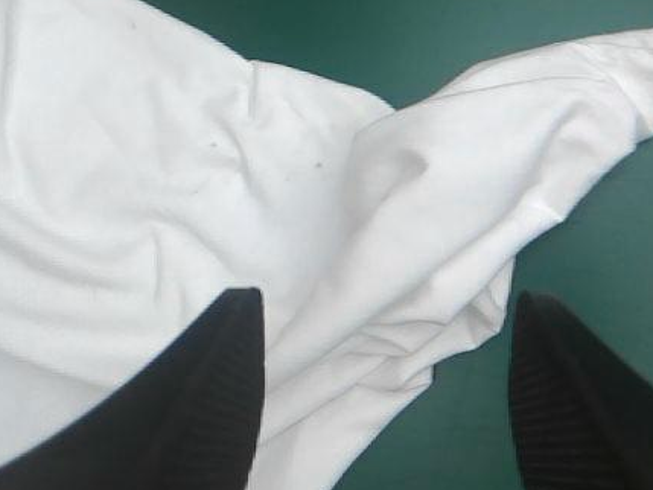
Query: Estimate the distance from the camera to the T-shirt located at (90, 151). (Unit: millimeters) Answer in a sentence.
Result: The camera is separated from the T-shirt located at (90, 151) by 384mm.
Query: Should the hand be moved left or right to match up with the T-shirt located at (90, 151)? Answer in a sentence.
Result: In the photo, the T-shirt located at (90, 151) is found to the left of the gripper.
